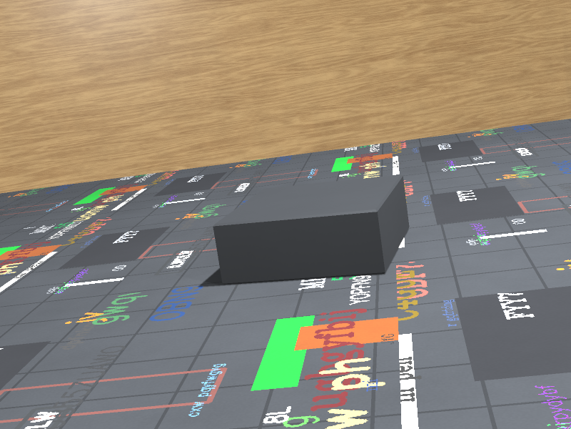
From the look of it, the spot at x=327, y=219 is 34.7 centimetres from the camera.
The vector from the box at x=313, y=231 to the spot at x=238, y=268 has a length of 3.6 centimetres.
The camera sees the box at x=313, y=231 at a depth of 34.9 centimetres.
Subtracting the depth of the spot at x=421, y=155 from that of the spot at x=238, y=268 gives -26.1 centimetres.
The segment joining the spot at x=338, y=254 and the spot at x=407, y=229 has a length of 6.8 centimetres.
